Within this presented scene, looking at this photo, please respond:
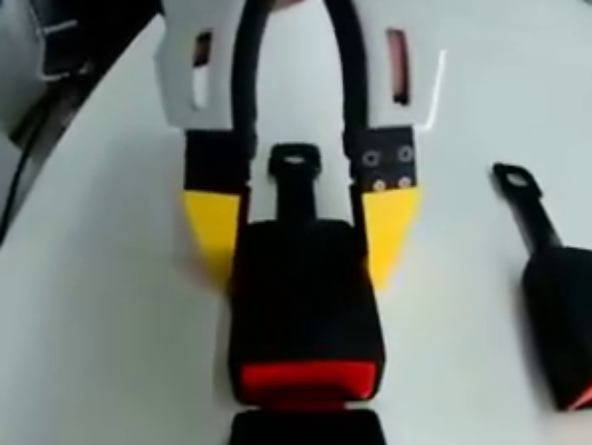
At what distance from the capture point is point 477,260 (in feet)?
0.61

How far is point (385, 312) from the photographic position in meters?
0.16

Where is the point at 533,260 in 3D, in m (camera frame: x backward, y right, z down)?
(-0.166, 0.105, 0.013)

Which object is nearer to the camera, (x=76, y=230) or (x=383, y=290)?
(x=383, y=290)

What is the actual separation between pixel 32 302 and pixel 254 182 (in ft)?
0.42

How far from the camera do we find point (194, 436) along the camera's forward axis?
126mm

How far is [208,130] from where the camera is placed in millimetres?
139

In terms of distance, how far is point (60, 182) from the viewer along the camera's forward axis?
9.09 inches

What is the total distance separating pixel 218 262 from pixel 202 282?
23 millimetres

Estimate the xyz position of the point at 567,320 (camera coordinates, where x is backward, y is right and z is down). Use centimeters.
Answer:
(-13.2, 10.3, 3.2)

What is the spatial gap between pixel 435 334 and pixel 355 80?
0.329 feet

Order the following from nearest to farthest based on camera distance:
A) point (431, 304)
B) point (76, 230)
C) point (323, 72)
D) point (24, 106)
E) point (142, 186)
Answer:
point (431, 304), point (76, 230), point (142, 186), point (323, 72), point (24, 106)

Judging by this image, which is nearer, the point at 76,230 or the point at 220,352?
the point at 220,352

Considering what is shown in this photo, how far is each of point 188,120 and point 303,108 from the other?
0.522ft

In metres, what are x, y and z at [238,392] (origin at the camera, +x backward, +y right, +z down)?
(-0.126, -0.019, 0.054)

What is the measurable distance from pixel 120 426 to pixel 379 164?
0.427 ft

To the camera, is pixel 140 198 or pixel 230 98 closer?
pixel 230 98

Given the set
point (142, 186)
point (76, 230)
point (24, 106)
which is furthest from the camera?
point (24, 106)

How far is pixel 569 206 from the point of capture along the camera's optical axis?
220 millimetres

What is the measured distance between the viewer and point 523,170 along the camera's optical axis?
232 mm

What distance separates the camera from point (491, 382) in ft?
0.46

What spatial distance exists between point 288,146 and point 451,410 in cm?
16.2

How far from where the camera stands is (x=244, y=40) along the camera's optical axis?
131mm
